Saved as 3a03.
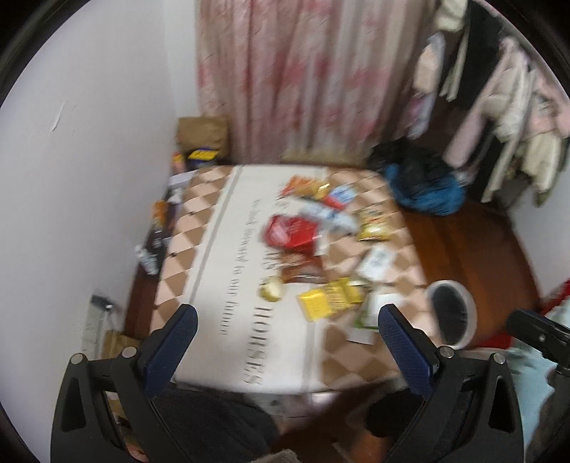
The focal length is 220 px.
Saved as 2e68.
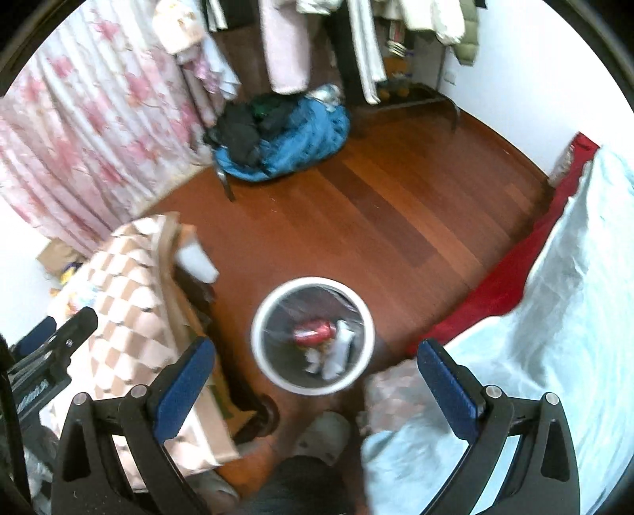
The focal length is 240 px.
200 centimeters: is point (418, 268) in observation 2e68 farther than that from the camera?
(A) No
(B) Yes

(A)

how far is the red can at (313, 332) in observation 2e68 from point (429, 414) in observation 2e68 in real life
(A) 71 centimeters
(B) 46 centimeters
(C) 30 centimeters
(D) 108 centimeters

(B)

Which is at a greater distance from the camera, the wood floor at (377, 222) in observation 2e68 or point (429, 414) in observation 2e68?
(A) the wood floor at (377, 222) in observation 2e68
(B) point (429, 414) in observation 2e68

(A)

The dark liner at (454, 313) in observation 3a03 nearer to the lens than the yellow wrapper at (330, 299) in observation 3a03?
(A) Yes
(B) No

(B)

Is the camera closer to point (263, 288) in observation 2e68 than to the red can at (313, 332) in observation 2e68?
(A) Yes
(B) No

(B)

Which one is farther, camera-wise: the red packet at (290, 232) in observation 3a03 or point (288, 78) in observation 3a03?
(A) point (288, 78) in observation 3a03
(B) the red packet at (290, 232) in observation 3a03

(A)

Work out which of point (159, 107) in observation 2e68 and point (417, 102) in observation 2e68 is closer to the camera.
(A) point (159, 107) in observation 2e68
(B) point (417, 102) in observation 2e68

(A)

